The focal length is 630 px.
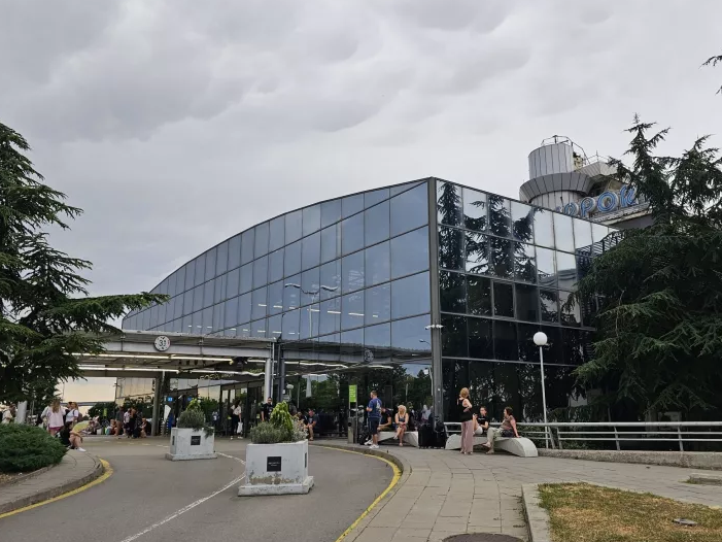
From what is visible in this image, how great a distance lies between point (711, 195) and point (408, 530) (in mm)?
21300

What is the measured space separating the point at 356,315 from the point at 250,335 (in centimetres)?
981

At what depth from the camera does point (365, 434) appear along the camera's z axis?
23244 mm

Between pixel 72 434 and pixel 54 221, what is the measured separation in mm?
9360

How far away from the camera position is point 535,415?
24.6 meters

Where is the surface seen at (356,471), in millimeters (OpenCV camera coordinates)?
(-82, 4575, 14397)

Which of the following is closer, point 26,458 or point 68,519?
point 68,519

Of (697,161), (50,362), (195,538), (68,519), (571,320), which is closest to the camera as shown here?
(195,538)

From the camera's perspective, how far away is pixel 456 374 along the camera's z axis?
77.4ft

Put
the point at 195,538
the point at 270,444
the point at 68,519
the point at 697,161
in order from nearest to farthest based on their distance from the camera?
the point at 195,538, the point at 68,519, the point at 270,444, the point at 697,161

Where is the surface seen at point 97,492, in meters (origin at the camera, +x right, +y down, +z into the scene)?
(-4.91, 4.13, 12.03)

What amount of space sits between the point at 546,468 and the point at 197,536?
27.7 feet

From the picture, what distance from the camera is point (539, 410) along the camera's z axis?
81.5ft

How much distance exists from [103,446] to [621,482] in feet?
70.5

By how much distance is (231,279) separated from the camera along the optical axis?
39.1 m

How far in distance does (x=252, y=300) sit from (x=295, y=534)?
29.1 metres

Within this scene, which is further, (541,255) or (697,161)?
(541,255)

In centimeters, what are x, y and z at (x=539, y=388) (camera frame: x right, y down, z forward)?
(726, 481, 2526)

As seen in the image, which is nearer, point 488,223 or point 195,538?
point 195,538

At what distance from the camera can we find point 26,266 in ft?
46.5

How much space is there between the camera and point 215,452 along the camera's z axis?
67.1 ft

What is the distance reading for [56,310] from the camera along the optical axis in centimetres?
1361

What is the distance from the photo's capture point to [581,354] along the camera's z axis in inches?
1085
